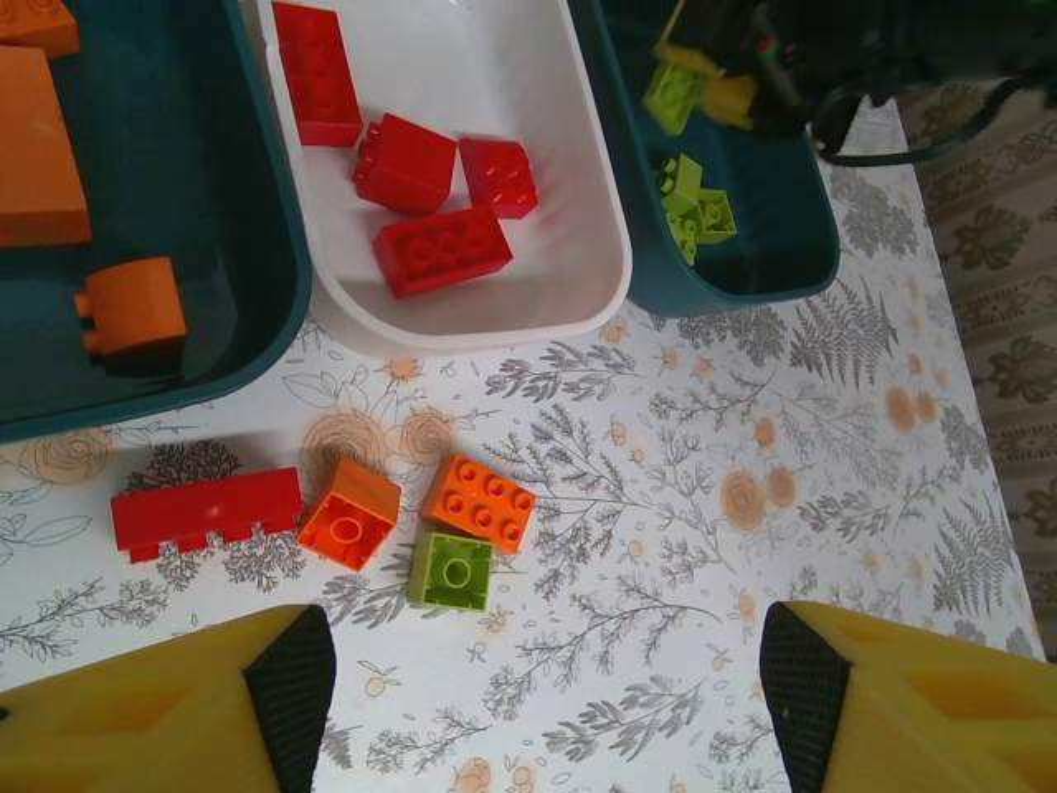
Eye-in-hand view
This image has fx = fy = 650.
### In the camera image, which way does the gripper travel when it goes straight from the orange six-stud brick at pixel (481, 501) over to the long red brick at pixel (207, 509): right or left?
left

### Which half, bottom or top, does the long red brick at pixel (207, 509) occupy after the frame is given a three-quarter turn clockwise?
bottom

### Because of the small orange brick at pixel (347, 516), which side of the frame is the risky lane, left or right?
left

